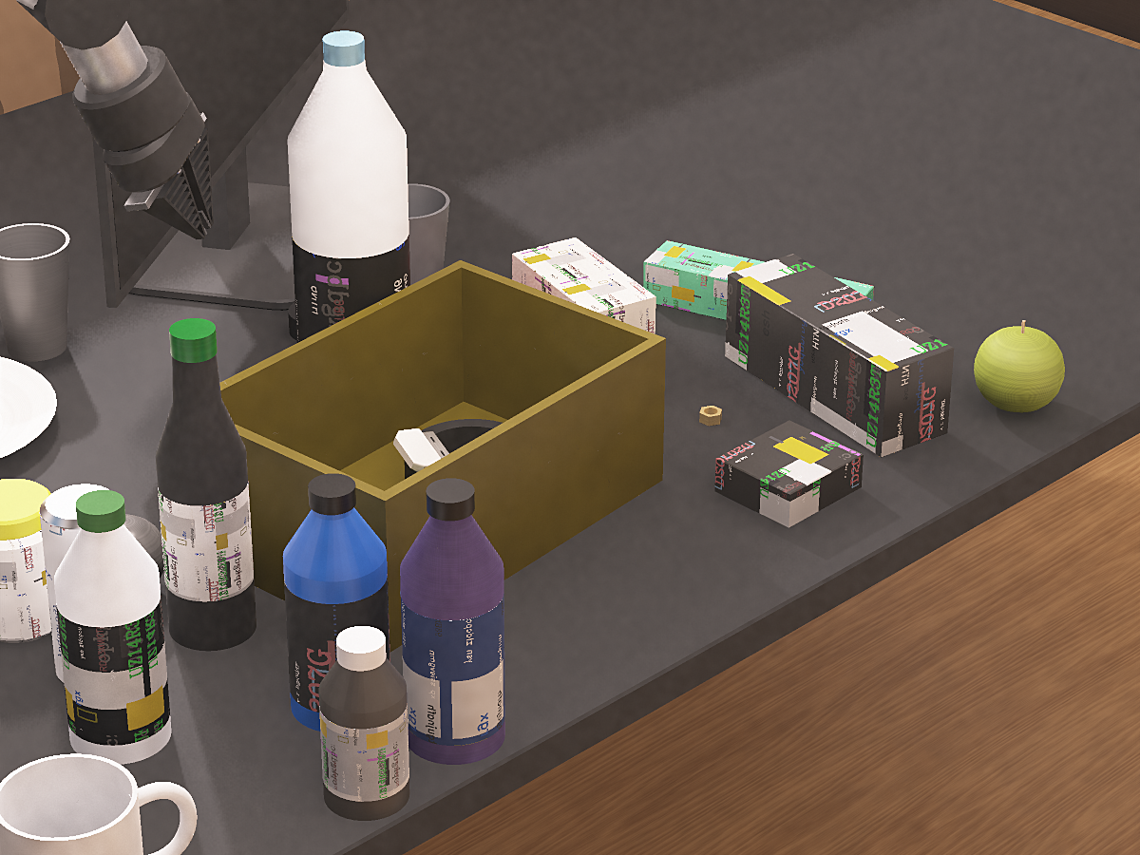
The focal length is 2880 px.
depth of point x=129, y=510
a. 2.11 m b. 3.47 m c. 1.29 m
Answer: a. 2.11 m
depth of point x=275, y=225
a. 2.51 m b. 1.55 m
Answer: a. 2.51 m
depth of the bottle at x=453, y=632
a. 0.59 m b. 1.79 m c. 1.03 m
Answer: b. 1.79 m
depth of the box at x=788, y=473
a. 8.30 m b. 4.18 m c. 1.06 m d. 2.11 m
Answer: d. 2.11 m
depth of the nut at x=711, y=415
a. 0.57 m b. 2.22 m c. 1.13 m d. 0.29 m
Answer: b. 2.22 m
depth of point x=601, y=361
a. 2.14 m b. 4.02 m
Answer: a. 2.14 m
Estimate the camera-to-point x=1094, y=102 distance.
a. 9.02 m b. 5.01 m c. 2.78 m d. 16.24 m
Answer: c. 2.78 m
